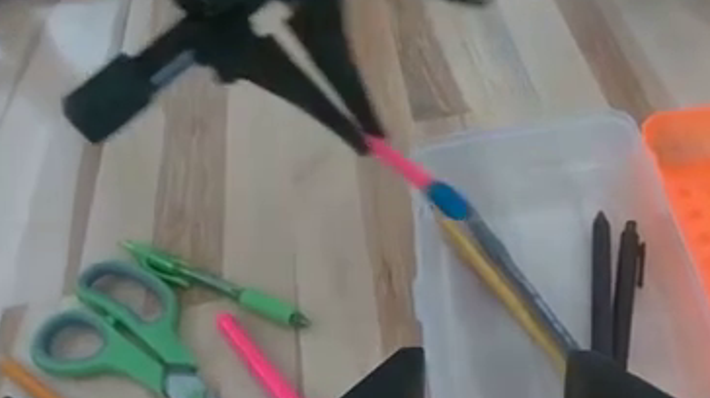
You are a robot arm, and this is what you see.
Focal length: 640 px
If a robot told to pick up whichever of the dark pen located at (601, 231) or the yellow pencil located at (463, 242) is on the left grabbed the wrong one, which did it grab?
Answer:
the dark pen
Does dragging the yellow pencil located at (463, 242) leftward take it away from the middle of the image?
Answer:
no
If the dark pen located at (601, 231) were shoved to the right across the picture, would it head toward the edge or the middle?
Answer:
the edge
